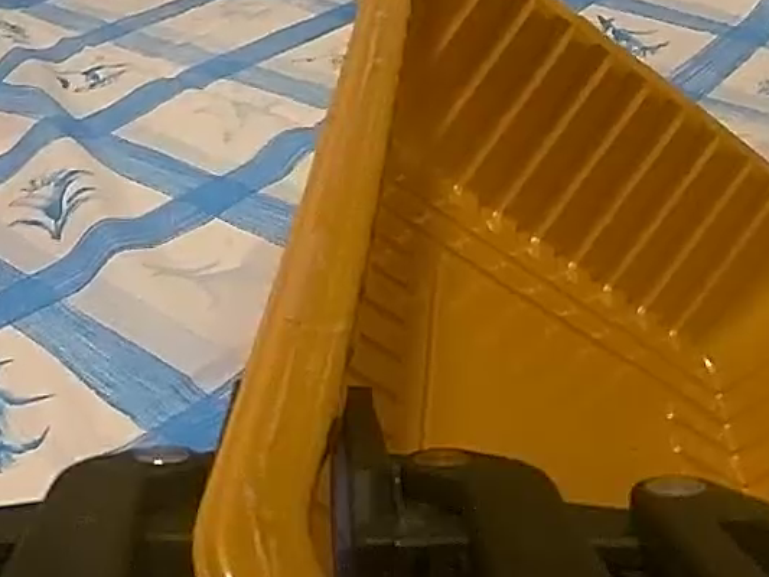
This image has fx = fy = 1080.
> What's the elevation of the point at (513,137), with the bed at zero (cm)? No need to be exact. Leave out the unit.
8
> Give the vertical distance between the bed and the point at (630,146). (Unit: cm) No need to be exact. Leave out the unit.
8
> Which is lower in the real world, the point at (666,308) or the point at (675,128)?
point at (666,308)
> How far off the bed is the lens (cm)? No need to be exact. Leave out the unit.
24
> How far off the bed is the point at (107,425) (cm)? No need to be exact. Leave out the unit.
0
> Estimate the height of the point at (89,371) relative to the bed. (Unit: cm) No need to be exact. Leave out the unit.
0
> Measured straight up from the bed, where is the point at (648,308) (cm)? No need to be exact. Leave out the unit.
2
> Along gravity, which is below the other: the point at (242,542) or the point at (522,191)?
point at (522,191)
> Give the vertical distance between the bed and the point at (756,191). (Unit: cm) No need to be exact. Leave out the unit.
6
